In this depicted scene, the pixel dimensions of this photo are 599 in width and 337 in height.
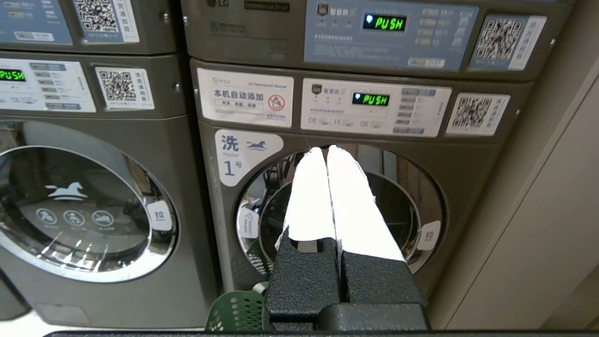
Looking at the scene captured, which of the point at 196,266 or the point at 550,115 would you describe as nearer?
the point at 550,115

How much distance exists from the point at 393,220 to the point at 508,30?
46.7cm

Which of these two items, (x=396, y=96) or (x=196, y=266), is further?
(x=196, y=266)

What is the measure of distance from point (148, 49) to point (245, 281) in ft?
2.213

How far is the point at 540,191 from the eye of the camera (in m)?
0.694

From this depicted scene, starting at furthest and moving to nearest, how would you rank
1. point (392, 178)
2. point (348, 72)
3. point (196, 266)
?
point (196, 266), point (392, 178), point (348, 72)

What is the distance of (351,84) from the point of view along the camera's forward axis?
1.857ft

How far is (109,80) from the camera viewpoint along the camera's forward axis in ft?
1.983

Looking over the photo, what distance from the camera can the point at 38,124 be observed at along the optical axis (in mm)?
655

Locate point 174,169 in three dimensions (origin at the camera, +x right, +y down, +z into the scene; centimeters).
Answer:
(-30.7, 0.1, 73.9)

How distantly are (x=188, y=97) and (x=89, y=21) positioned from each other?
212mm

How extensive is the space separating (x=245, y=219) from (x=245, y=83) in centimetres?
35.5

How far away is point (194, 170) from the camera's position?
0.765m

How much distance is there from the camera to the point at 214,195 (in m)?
0.767

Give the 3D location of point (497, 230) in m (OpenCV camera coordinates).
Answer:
(0.511, 0.159, 0.783)

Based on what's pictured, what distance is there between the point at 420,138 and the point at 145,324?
110.3 cm

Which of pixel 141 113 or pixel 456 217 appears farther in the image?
pixel 456 217

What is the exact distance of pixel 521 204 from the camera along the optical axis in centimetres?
72.3

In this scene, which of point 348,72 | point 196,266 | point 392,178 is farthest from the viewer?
point 196,266

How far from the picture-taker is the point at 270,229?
793mm

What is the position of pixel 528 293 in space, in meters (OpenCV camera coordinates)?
(0.669, 0.365, 0.884)

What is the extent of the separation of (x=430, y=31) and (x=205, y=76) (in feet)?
1.359

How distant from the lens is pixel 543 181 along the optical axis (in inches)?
26.77
